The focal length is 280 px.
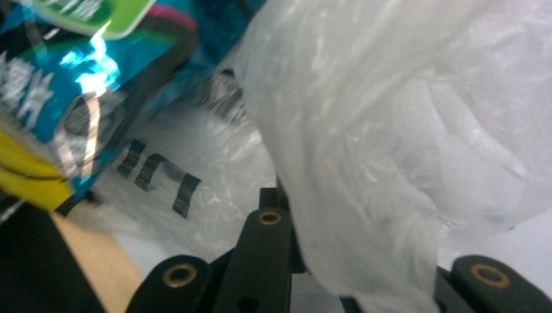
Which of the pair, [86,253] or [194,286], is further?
[86,253]

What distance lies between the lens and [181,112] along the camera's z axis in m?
0.158

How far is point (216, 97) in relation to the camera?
155 mm

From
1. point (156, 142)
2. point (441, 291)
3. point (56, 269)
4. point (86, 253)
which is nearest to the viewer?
point (441, 291)

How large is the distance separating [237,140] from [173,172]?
36mm

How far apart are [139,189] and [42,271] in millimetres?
133

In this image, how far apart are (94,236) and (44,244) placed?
0.401 feet

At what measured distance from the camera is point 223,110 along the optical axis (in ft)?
0.500

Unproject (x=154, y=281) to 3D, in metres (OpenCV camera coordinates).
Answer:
(-0.023, 0.024, 0.054)

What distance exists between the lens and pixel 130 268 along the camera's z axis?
122 millimetres

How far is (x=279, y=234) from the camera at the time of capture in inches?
2.64

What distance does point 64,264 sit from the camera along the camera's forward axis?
0.667ft

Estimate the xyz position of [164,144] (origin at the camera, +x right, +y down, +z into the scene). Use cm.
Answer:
(-6.1, -0.7, 15.5)

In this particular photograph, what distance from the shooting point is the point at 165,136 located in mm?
156

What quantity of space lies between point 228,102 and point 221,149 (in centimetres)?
2.7

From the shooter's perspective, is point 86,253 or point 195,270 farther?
point 86,253

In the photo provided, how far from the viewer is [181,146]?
6.00 inches
